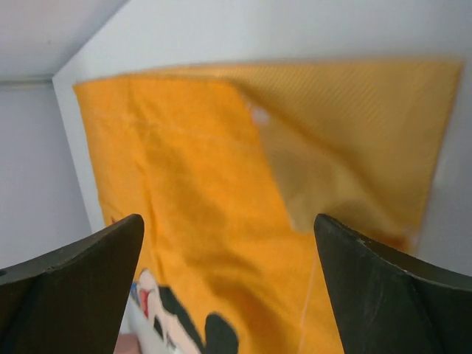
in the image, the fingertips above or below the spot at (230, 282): Above.
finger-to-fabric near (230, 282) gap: 12 centimetres.
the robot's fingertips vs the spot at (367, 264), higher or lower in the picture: Higher.
